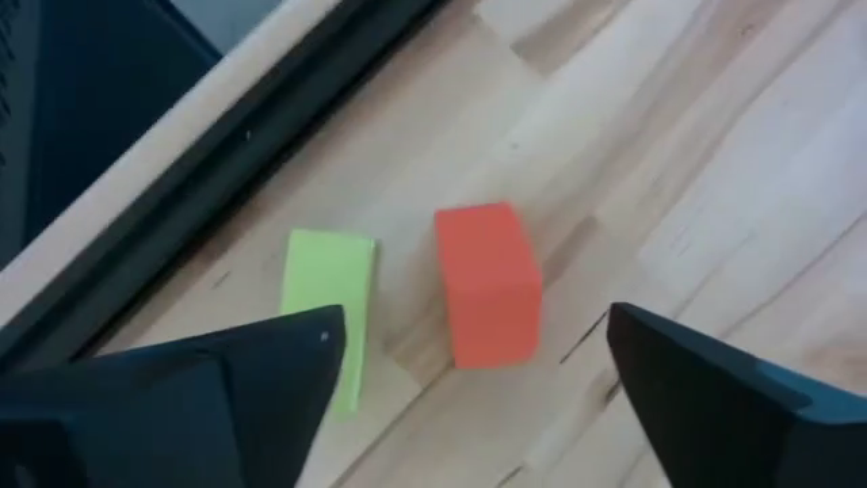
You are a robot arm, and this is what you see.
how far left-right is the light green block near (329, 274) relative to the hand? left: 0.046 m
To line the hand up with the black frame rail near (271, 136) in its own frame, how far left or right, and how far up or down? left: 0.067 m, up: 0.040 m
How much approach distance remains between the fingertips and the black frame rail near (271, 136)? 0.056 m
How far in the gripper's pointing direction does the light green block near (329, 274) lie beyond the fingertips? 0.038 m
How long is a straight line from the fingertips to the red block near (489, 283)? 0.033 m
